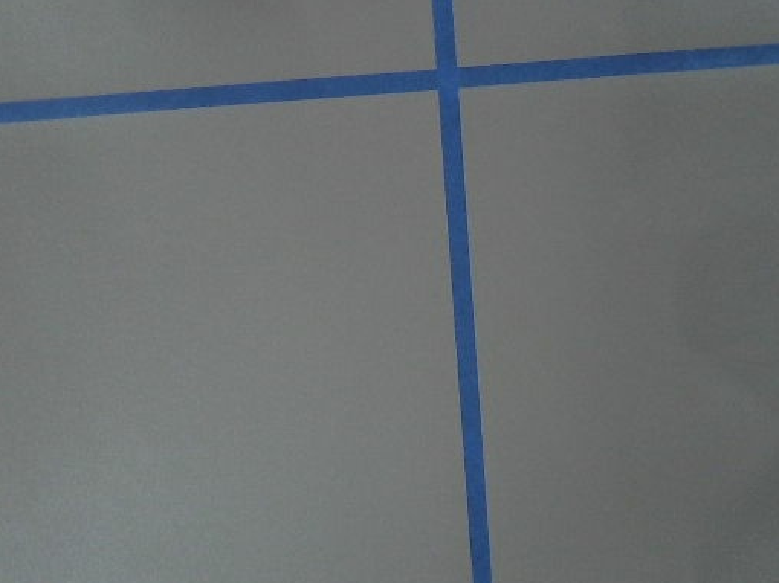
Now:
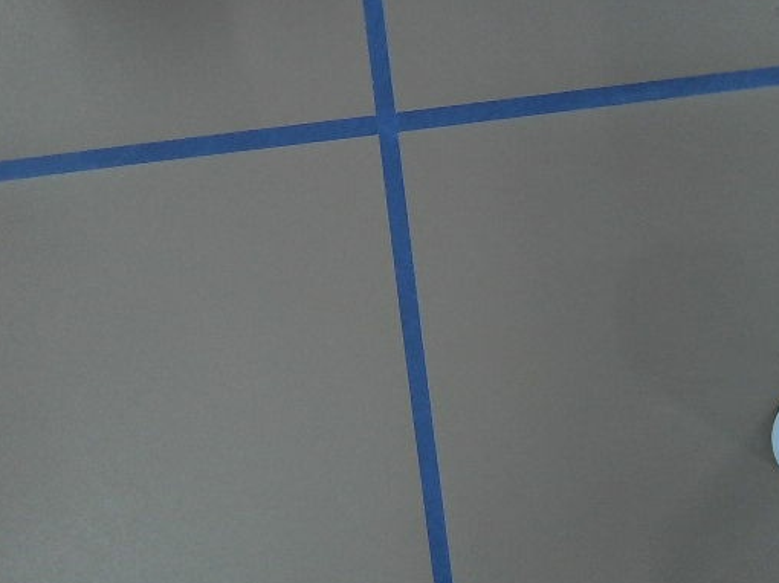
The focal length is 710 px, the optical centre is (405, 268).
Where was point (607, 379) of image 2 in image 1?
[662, 357]
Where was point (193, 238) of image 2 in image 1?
[240, 190]
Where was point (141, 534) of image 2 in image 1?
[174, 491]
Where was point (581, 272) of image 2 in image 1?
[642, 244]
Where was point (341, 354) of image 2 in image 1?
[387, 318]
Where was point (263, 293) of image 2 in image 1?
[310, 250]
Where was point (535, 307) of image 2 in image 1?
[592, 278]
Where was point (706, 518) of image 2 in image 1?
[756, 505]
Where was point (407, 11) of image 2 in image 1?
out of view
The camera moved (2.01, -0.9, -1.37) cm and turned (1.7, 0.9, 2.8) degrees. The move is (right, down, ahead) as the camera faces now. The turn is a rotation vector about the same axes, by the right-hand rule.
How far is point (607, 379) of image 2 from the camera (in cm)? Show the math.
In image 1: (662, 357)
Lens distortion: small
With the camera's turn undone = (662, 357) rotated by (-1.7, -0.9, -2.8) degrees = (655, 366)
Shift in x = 655 − 607 = 48 px
Pixels from centre = 655 − 405 = 250 px
Depth = (focal length × move right − pixels from centre × move ahead) ÷ shift = (710 × 2.01 − 250 × (-1.37)) ÷ 48 = (1427.1 − (-342.5)) ÷ 48 = 1769.6 ÷ 48 = 36.9 cm
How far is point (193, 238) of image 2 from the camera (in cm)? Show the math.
In image 1: (240, 190)
Lens distortion: small
With the camera's turn undone = (240, 190) rotated by (-1.7, -0.9, -2.8) degrees = (226, 219)
Shift in x = 226 − 193 = 33 px
Pixels from centre = 226 − 405 = -179 px
Depth = (focal length × move right − pixels from centre × move ahead) ÷ shift = (710 × 2.01 − (-179) × (-1.37)) ÷ 33 = (1427.1 − 245.23) ÷ 33 = 1181.87 ÷ 33 = 35.8 cm
